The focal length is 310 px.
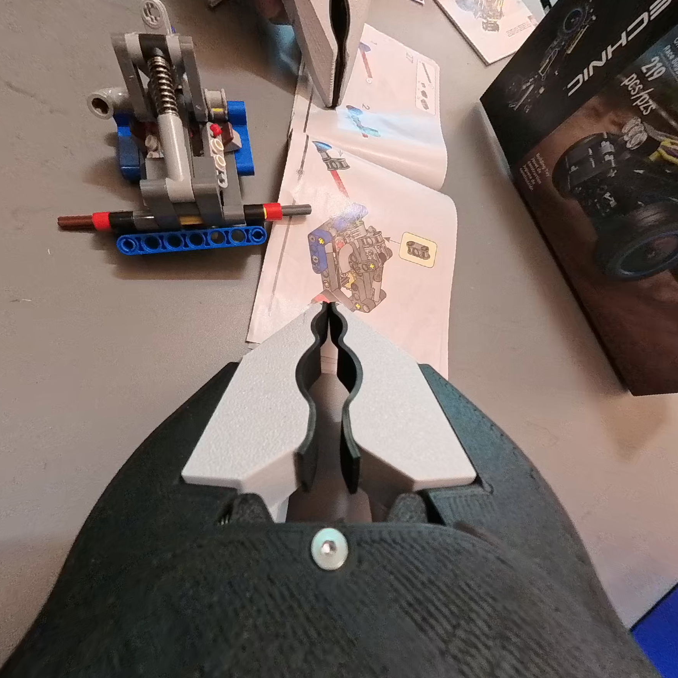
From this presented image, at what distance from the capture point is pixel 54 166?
0.126m

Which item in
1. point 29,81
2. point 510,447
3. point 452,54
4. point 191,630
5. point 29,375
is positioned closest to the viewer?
point 191,630

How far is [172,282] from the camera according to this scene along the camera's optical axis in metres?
0.133

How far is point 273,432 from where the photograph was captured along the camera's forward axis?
0.073 m

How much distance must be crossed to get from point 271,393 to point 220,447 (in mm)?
19

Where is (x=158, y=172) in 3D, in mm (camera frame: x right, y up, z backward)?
(-65, 60, -108)

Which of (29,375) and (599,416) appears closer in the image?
(29,375)

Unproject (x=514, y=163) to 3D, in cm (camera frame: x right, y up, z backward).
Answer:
(13.4, 13.5, -24.2)

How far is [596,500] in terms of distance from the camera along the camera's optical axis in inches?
7.65

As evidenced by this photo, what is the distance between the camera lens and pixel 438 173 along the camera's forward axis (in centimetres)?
20.6

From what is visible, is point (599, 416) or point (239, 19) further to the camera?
point (599, 416)

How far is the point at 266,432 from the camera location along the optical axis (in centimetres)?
7.3

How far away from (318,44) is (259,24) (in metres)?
0.058

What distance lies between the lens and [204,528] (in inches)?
2.17

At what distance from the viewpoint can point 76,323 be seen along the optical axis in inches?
4.55

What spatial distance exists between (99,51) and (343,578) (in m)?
0.235

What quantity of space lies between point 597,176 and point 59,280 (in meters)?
0.298

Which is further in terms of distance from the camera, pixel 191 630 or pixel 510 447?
pixel 510 447

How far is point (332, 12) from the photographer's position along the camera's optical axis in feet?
0.569

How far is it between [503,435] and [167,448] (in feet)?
0.253

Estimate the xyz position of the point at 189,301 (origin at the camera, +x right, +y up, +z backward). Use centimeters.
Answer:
(-6.6, 1.6, -13.3)

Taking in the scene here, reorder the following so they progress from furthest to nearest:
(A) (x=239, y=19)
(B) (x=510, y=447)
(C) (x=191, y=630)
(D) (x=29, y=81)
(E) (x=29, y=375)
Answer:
(A) (x=239, y=19)
(D) (x=29, y=81)
(E) (x=29, y=375)
(B) (x=510, y=447)
(C) (x=191, y=630)

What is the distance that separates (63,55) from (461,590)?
0.243 metres
